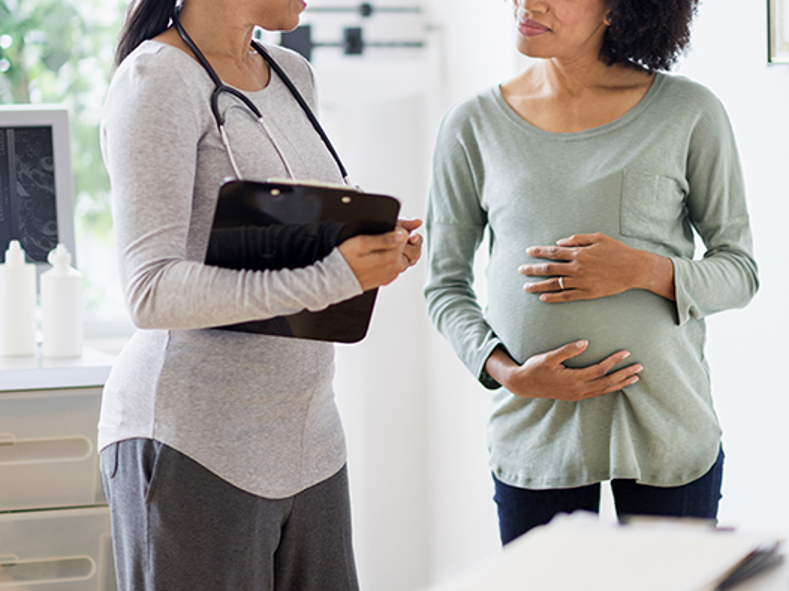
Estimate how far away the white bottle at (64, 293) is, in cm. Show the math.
Edge pixels: (61, 242), (62, 358)
Real size ≈ 18.9 cm
Apparent size = √((62 - 61)² + (358 - 242)²) = 116 px
Focal length ≈ 2310 px
Depth = focal length × real size / apparent size = 2310 × 18.9 / 116 = 376.4 cm
